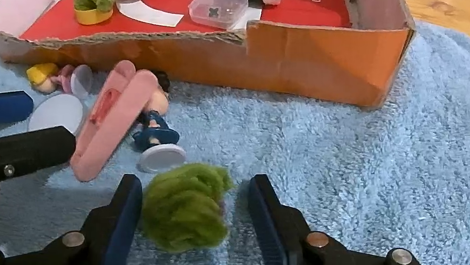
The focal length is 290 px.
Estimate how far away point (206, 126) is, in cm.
14.6
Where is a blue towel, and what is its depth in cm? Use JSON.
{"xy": [429, 172], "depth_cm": 10.9}
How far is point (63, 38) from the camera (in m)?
0.199
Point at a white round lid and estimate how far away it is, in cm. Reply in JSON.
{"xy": [162, 157], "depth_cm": 12.7}
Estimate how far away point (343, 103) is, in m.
0.143
